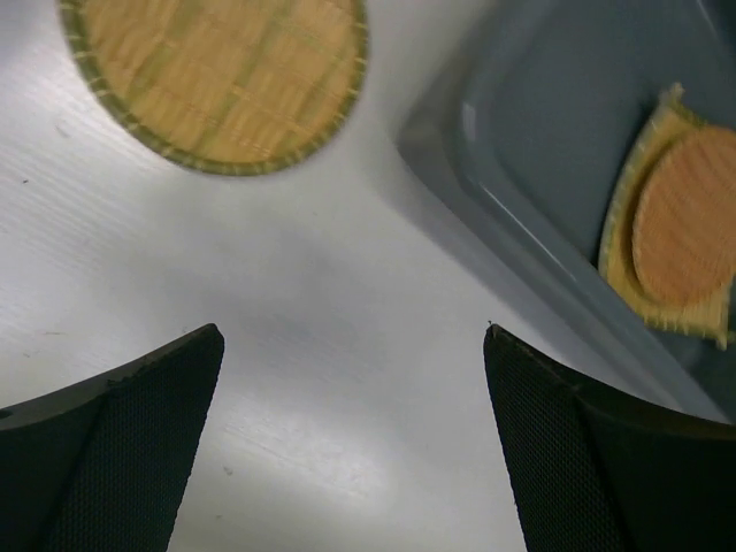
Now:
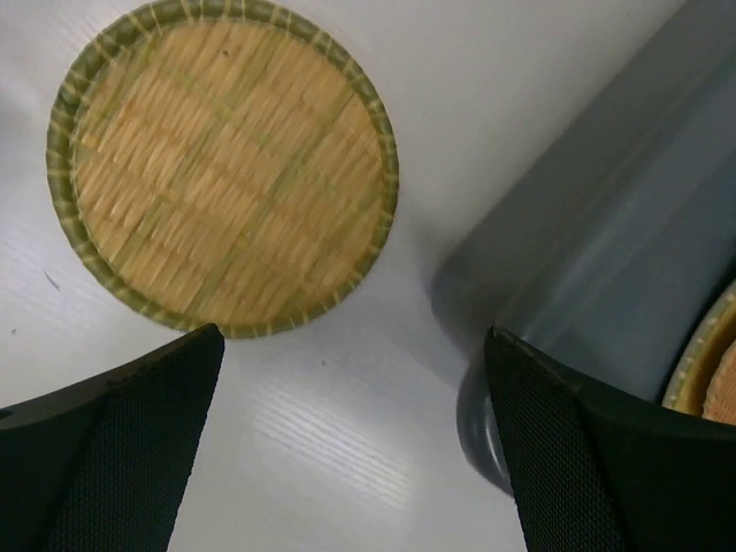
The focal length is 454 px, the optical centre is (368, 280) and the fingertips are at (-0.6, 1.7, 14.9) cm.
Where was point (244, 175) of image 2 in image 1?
[234, 26]
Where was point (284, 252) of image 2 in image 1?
[274, 97]
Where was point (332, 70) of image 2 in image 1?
out of view
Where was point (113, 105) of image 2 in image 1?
out of view
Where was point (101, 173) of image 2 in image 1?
[108, 12]
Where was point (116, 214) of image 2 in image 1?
[123, 54]
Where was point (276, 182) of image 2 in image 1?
[262, 33]
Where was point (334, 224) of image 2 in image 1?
[316, 72]
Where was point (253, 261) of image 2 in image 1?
[248, 106]
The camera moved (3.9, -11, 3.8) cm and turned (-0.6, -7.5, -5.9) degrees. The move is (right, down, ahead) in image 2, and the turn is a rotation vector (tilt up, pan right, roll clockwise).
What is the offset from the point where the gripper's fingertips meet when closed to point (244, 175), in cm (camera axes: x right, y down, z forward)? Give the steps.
In image 1: (234, 26)
Lens distortion: small
With the camera's turn undone = (234, 26) rotated by (0.6, 7.5, 5.9) degrees = (322, 17)
Parallax in y = 17 - 175 = -158 px
Pixels from centre = 17 - 280 = -263 px
Depth = (focal length * move down - pixels from centre * move ahead) / parallax = (454 * (-11) - (-263) * 3.8) / (-158) = (-4994 - (-999.4)) / (-158) = -3994.6 / (-158) = 25.3 cm
Right of the camera = (x - centre x) * depth / focal length = (244 - 368) * 25.3 / 454 = -6.9 cm
Down from the camera = (y - centre y) * depth / focal length = (175 - 280) * 25.3 / 454 = -5.9 cm
Offset = (right, down, depth) - fingertips = (-6.9, -5.9, 25.3) - (-0.6, 1.7, 14.9) = (-6.3, -7.6, 10.4) cm
Between the fingers? no
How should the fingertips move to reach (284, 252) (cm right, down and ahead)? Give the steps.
In image 1: (274, 97)
Lens distortion: small
With the camera's turn undone = (274, 97) rotated by (0.6, 7.5, 5.9) degrees = (353, 89)
Parallax in y = 89 - 252 = -163 px
Pixels from centre = 89 - 280 = -191 px
Depth = (focal length * move down - pixels from centre * move ahead) / parallax = (454 * (-11) - (-191) * 3.8) / (-163) = (-4994 - (-725.8)) / (-163) = -4268.2 / (-163) = 26.2 cm
Right of the camera = (x - centre x) * depth / focal length = (284 - 368) * 26.2 / 454 = -4.8 cm
Down from the camera = (y - centre y) * depth / focal length = (252 - 280) * 26.2 / 454 = -1.6 cm
Offset = (right, down, depth) - fingertips = (-4.8, -1.6, 26.2) - (-0.6, 1.7, 14.9) = (-4.2, -3.3, 11.3) cm
Between the fingers? no
